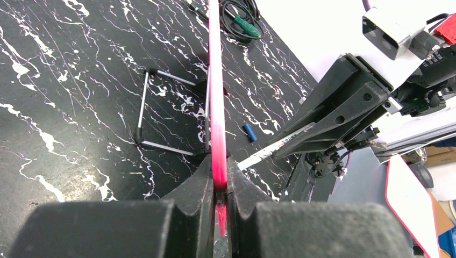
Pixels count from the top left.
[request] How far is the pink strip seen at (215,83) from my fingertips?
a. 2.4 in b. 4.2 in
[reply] a
